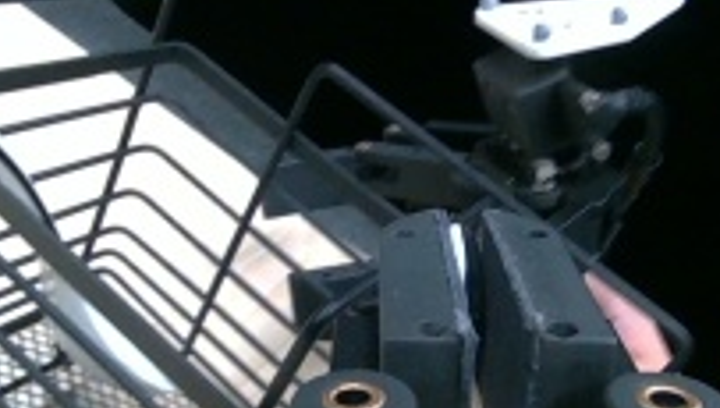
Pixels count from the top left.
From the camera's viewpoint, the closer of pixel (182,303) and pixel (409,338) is pixel (409,338).
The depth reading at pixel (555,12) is 0.279 metres.
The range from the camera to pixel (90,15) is 1.530 metres.
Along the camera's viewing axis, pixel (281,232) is 0.387 metres out.
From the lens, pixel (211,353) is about 0.308 metres away.
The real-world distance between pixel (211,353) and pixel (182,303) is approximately 0.026 metres.
